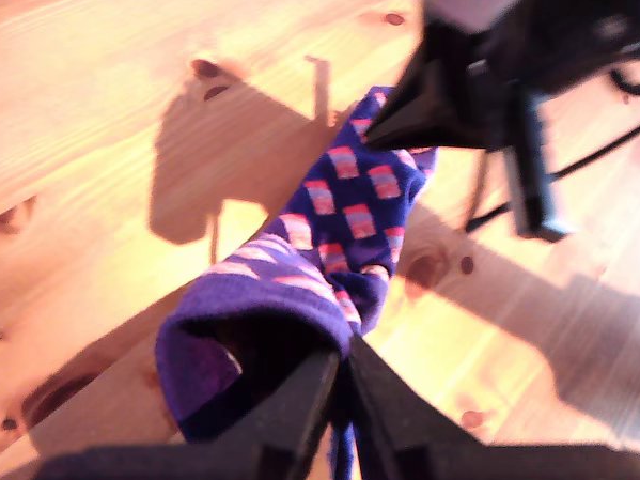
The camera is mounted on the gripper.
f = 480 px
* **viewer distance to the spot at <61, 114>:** 10.7 inches.
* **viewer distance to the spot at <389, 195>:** 11.6 inches.
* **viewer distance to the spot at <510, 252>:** 14.2 inches.
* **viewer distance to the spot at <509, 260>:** 14.1 inches.
